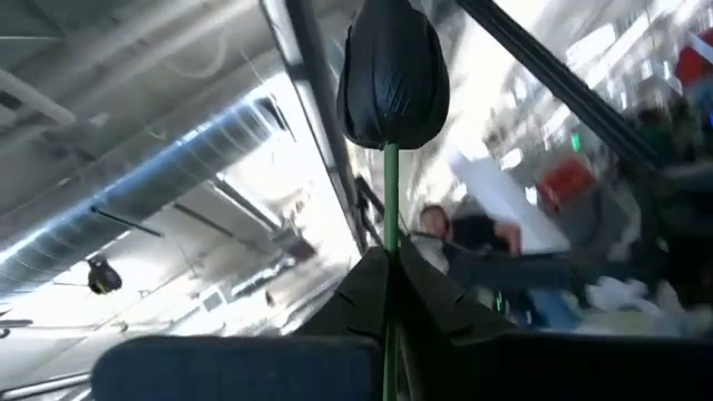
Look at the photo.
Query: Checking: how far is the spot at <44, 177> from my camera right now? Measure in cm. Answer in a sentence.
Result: The camera is 230cm from the spot at <44, 177>.
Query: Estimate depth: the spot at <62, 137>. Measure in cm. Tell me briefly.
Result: Maybe 219cm.
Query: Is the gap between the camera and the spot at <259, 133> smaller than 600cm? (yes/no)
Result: yes
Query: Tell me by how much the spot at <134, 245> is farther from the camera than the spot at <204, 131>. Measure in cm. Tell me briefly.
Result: 113cm, approximately.
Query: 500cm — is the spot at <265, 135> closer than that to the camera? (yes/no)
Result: yes
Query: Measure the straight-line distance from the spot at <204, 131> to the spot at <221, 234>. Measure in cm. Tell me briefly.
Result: Straight line: 201cm.
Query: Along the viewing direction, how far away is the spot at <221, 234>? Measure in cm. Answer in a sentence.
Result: That's 418cm.
